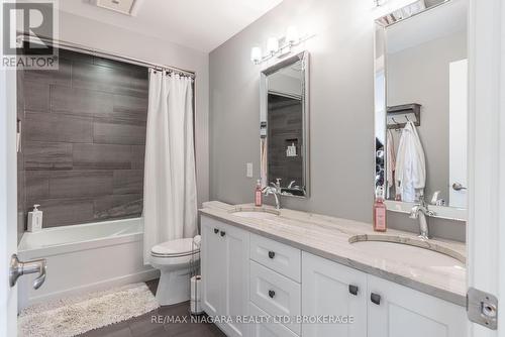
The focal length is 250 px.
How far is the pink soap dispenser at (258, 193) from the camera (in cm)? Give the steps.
Endpoints: (258, 179), (258, 206)
Real size ≈ 23.6 cm
Apparent size = 206 - 179 = 27 px
Depth = focal length · real size / apparent size = 250 · 23.6 / 27 = 218.5 cm
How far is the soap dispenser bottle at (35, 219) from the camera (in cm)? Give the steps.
Endpoints: (35, 204), (34, 232)
Real size ≈ 27.5 cm
Apparent size = √((35 - 34)² + (232 - 204)²) = 28 px
Depth = focal length · real size / apparent size = 250 · 27.5 / 28 = 245.5 cm
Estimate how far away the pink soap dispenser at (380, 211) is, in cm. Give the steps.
Endpoints: (379, 185), (379, 231)
Real size ≈ 23.9 cm
Apparent size = 231 - 185 = 46 px
Depth = focal length · real size / apparent size = 250 · 23.9 / 46 = 129.9 cm
